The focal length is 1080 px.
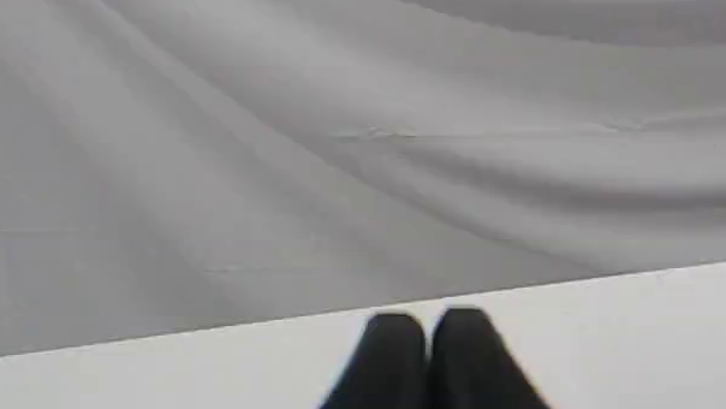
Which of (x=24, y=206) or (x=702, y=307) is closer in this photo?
(x=702, y=307)

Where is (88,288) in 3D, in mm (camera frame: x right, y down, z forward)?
(-358, 108, 1449)

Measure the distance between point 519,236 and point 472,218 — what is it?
0.219 feet

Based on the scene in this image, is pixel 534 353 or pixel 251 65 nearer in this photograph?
pixel 534 353

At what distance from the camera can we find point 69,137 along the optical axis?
4.525 ft

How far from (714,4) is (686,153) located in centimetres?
19.4

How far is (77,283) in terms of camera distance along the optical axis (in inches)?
56.95

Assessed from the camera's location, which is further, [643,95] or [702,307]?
[643,95]

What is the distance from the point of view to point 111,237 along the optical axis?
1425mm

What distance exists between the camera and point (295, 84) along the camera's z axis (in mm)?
1342

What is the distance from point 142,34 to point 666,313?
33.47 inches

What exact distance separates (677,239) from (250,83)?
58.5cm

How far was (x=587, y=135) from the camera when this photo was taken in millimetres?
1341

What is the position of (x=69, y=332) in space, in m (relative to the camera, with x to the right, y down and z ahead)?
(-0.387, 0.167, 1.470)

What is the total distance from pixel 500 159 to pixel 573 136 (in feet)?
0.316

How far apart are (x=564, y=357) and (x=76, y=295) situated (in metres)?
0.954

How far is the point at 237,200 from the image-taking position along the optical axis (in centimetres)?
140.4

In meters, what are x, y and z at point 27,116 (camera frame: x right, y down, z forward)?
(-0.418, -0.111, 1.371)

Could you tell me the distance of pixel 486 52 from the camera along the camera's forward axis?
4.287ft

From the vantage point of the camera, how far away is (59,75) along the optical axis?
1350mm

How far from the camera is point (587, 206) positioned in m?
1.385
